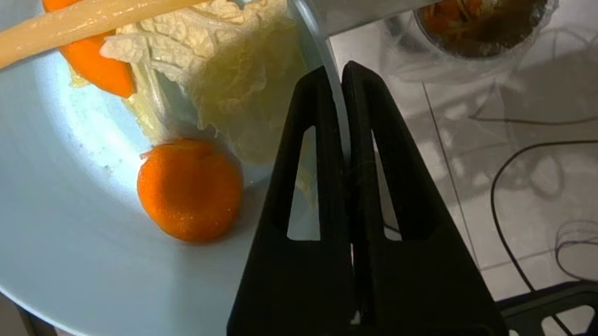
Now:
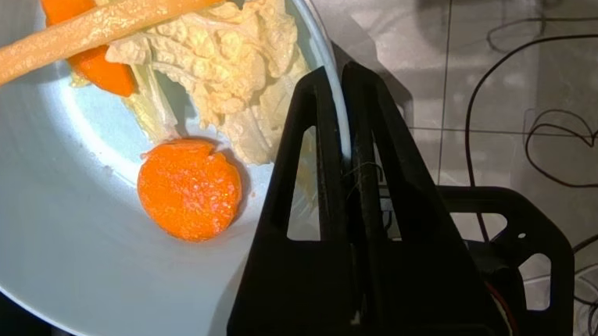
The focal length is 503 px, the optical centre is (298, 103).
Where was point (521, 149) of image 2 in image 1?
[554, 264]
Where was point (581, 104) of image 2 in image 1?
[589, 210]
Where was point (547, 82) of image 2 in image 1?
[553, 202]
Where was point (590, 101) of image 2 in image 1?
[595, 206]
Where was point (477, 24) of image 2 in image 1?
[476, 173]
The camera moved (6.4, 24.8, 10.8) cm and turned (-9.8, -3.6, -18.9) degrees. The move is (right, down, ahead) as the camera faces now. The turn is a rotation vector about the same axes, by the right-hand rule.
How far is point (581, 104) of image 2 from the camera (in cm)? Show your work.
Same point in image 1: (589, 210)
Lens distortion: small
Without the rotation = (589, 210) rotated by (9.8, 3.6, 18.9) degrees = (583, 219)
Parallax in y = 219 - 104 = 115 px
Pixels from centre = 219 - 103 = 116 px
Depth = (focal length × move down - pixels from centre × move ahead) / parallax = (503 × 24.8 - 116 × 10.8) / 115 = (12474.4 - 1252.8) / 115 = 11221.6 / 115 = 97.6 cm
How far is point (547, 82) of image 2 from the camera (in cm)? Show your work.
Same point in image 1: (553, 202)
Lens distortion: small
Without the rotation = (553, 202) rotated by (9.8, 3.6, 18.9) degrees = (552, 200)
Parallax in y = 200 - 82 = 118 px
Pixels from centre = 200 - 103 = 97 px
Depth = (focal length × move down - pixels from centre × move ahead) / parallax = (503 × 24.8 - 97 × 10.8) / 118 = (12474.4 - 1047.6) / 118 = 11426.8 / 118 = 96.8 cm
